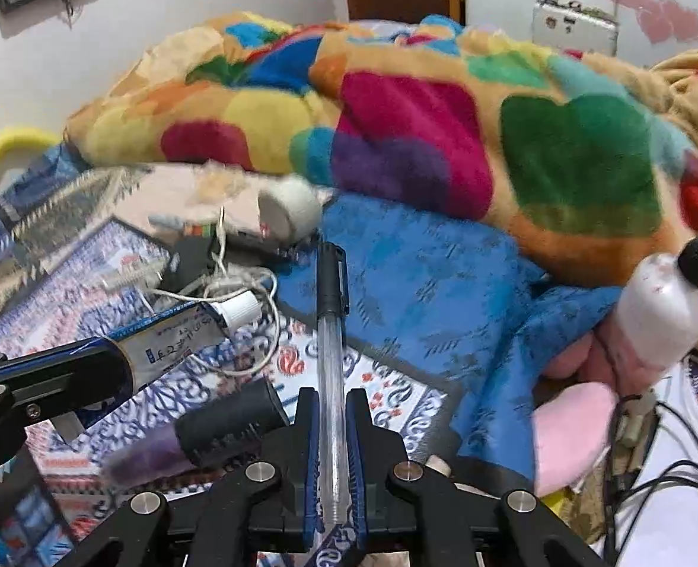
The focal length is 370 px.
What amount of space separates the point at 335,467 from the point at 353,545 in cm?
3.9

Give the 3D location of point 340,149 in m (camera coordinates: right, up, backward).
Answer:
(-0.006, 0.122, -0.317)

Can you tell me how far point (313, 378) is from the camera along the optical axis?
0.165m

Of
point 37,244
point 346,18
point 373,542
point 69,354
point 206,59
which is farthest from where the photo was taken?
point 346,18

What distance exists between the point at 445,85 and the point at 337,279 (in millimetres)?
237

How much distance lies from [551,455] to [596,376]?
0.074m

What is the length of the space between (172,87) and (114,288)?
38.9 centimetres

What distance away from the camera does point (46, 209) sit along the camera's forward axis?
352mm

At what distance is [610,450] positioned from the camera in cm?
18.3

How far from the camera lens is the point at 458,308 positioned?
0.609ft

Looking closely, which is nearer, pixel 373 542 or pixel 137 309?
pixel 373 542

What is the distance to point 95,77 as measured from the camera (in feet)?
3.199

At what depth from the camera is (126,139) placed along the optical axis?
0.410 meters

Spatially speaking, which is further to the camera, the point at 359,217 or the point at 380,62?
the point at 380,62

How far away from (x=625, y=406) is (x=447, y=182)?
0.704 feet

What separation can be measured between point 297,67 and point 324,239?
0.915ft

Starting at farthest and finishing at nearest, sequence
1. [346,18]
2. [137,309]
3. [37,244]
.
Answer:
1. [346,18]
2. [37,244]
3. [137,309]

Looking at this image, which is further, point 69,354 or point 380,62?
point 380,62

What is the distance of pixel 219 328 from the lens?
0.146 m

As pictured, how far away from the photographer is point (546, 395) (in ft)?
0.800

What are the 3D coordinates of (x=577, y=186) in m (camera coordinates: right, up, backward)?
(0.177, 0.078, -0.237)

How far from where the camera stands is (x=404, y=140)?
0.281 metres

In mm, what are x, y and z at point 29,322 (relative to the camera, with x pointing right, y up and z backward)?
(-253, -26, -208)
